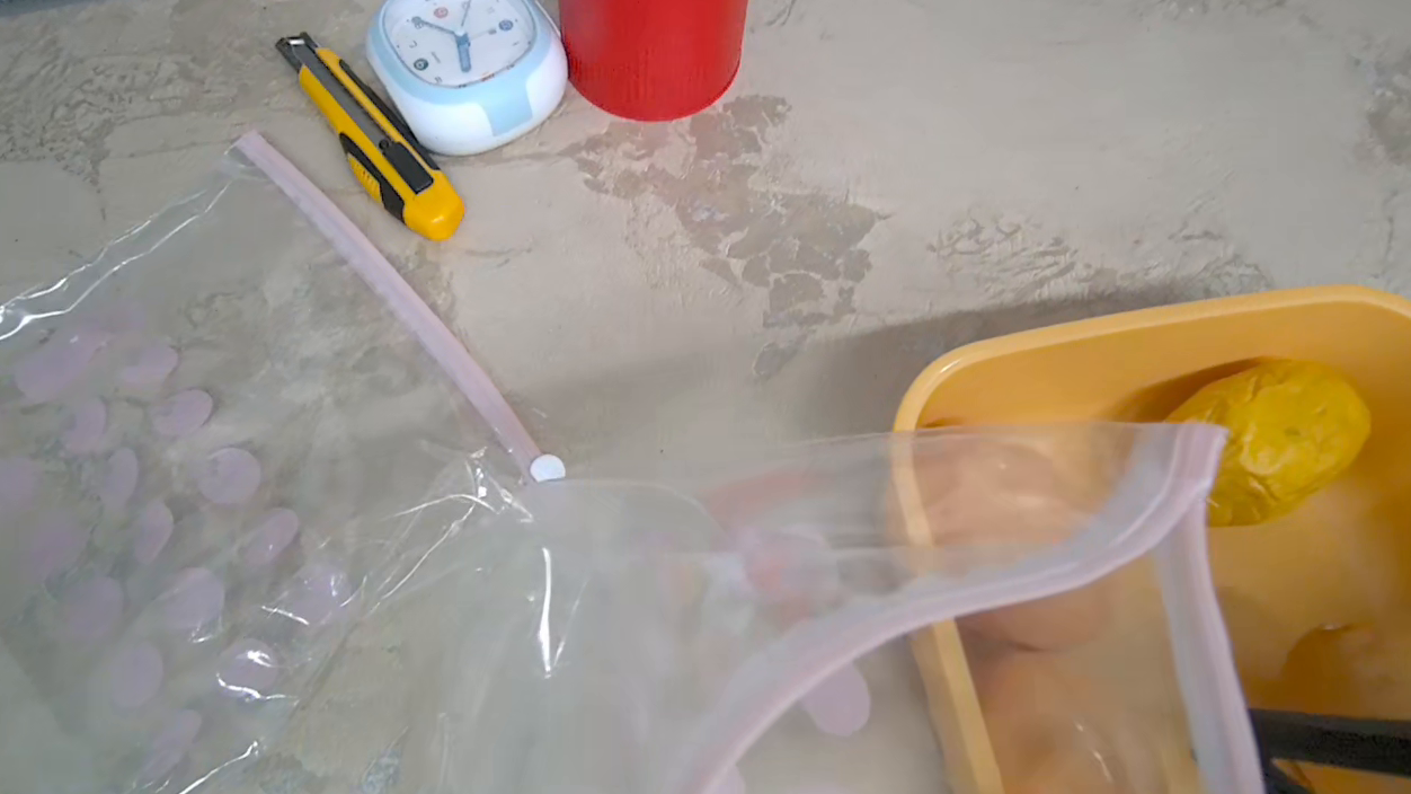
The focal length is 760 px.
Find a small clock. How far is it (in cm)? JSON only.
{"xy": [462, 38], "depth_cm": 40.7}
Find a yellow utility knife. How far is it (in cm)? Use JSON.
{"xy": [402, 179], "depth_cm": 39.1}
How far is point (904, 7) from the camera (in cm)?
47.1
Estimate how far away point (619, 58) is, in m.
0.402
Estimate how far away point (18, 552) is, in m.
0.332
